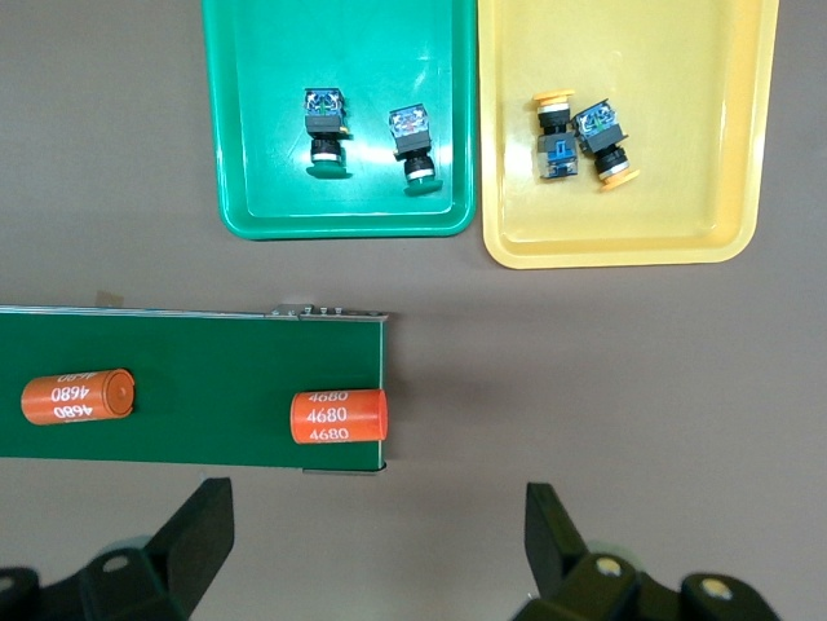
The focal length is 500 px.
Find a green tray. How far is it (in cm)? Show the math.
Pixel: (394, 54)
Edges: (213, 120), (476, 116)
Span in pixels = √((476 - 213)² + (120 - 116)²) = 263 px
Actual span ≈ 25.2 cm
Distance = focal length × actual span / span in pixels = 500 × 25.2 / 263 = 47.9 cm
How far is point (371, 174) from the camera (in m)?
0.506
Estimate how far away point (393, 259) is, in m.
0.523
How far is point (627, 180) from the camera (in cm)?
48.6
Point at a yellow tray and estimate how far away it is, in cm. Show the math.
Pixel: (681, 67)
Edges: (481, 134), (763, 134)
Span in pixels = 763 - 481 = 282 px
Actual span ≈ 26.7 cm
Distance = focal length × actual span / span in pixels = 500 × 26.7 / 282 = 47.3 cm
